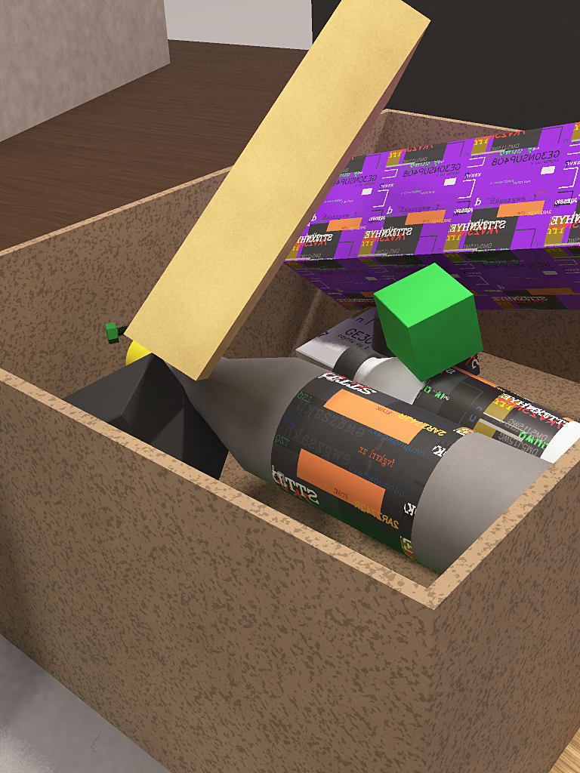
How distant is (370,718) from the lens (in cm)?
26.7

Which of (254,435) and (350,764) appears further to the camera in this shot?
(254,435)

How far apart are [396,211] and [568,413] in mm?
192

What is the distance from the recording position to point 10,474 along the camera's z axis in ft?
1.20

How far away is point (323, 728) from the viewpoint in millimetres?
287

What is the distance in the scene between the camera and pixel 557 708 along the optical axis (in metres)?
0.35

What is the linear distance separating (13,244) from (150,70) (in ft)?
8.34

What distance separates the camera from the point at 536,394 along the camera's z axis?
0.63 metres

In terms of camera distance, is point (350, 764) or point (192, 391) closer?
point (350, 764)

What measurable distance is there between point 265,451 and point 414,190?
0.20 metres

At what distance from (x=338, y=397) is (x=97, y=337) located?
0.17m

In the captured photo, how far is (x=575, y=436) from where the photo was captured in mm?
420

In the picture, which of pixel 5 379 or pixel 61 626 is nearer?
pixel 5 379

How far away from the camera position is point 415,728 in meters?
0.25

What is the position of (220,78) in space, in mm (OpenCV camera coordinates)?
(-372, -1641, 4843)

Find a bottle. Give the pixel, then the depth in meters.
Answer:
[361,454], 0.375 meters

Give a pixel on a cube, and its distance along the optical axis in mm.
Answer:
(429, 321), 434 mm

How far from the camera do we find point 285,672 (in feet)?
0.95

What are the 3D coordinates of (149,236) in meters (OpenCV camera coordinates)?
(-0.079, -0.084, 0.512)
